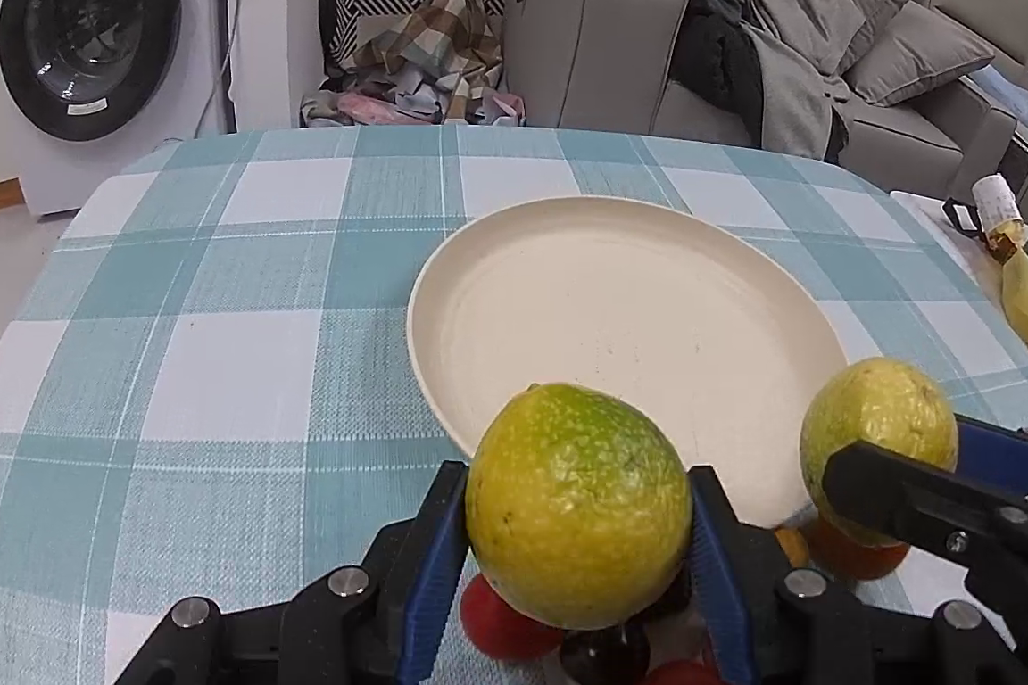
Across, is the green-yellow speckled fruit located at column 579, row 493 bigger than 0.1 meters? nope
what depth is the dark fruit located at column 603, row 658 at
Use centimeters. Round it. about 14 centimeters
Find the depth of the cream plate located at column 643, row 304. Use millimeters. about 271 millimeters
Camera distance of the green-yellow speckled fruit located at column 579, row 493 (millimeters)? about 94 millimeters
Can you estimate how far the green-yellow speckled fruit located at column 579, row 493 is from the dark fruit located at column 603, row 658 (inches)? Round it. about 3 inches
